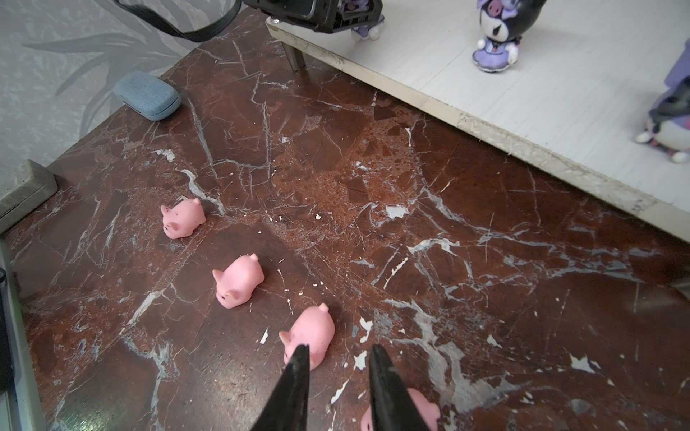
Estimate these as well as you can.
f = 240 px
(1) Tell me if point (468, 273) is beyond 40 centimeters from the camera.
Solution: No.
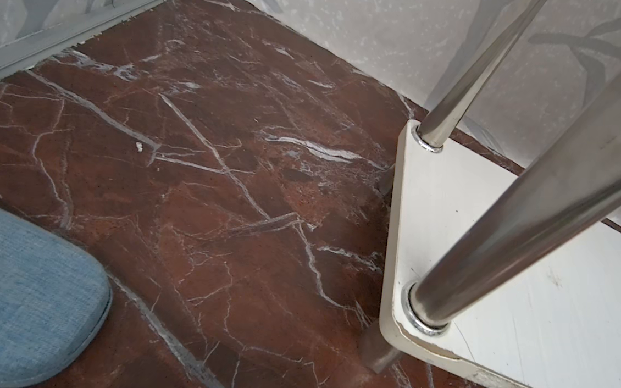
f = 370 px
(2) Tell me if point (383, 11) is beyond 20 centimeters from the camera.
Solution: Yes.
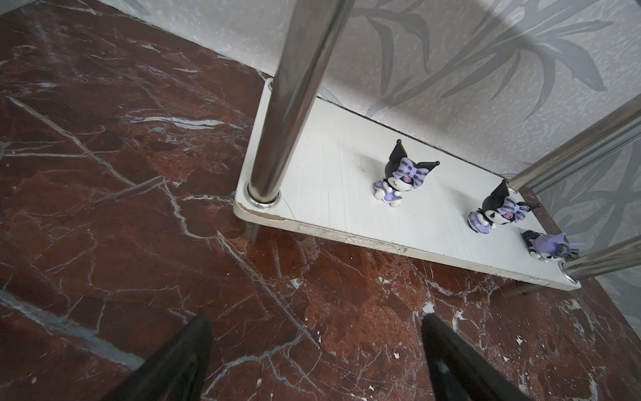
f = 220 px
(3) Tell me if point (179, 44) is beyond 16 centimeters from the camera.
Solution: Yes.
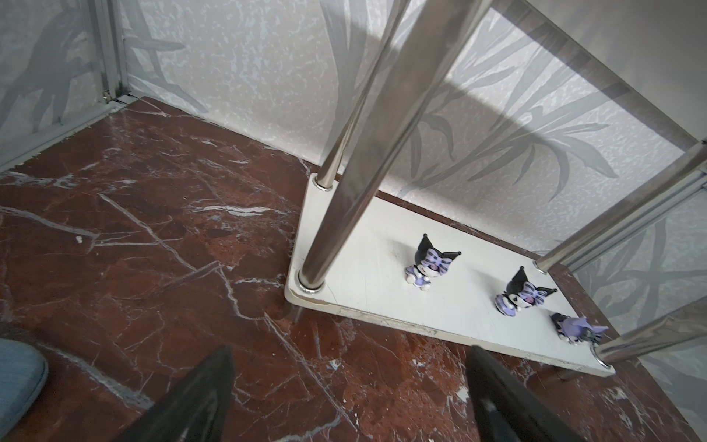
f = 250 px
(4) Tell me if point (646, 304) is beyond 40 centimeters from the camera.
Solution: Yes.
